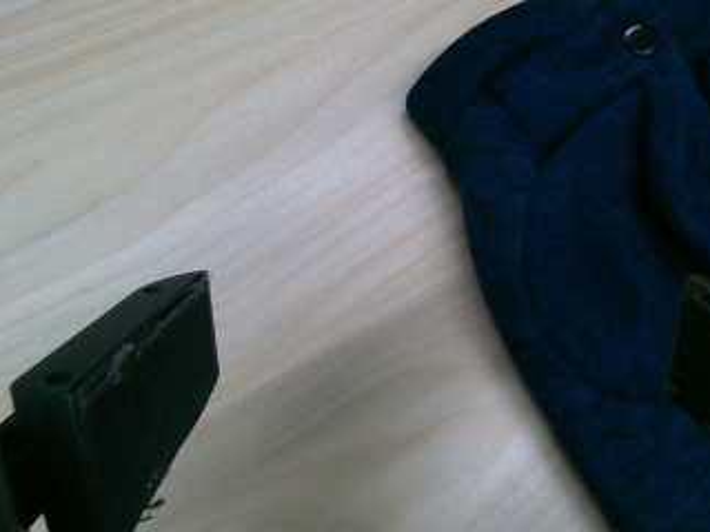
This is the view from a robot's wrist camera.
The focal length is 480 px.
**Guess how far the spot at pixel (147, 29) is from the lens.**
The spot at pixel (147, 29) sits 167 millimeters from the camera.

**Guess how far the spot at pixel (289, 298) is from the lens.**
The spot at pixel (289, 298) sits 149 millimeters from the camera.

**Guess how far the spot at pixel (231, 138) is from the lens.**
The spot at pixel (231, 138) sits 159 millimeters from the camera.

